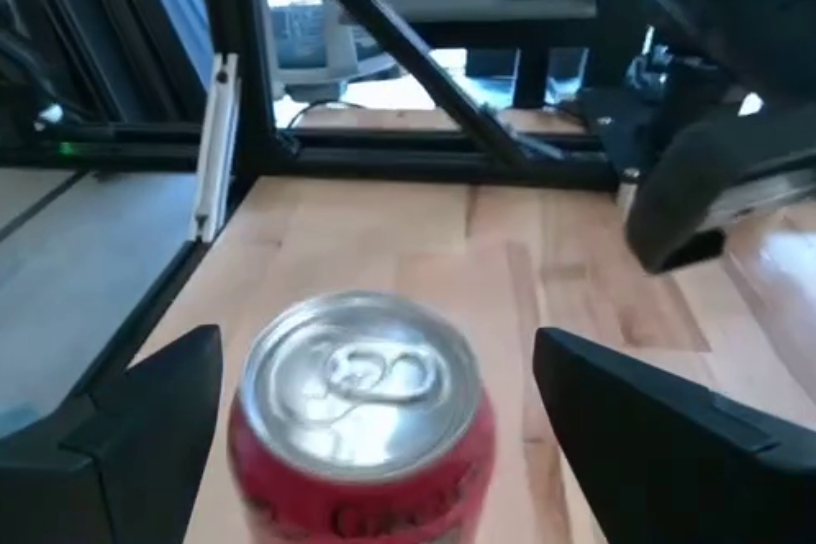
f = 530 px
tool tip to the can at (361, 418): 1.6 centimeters.
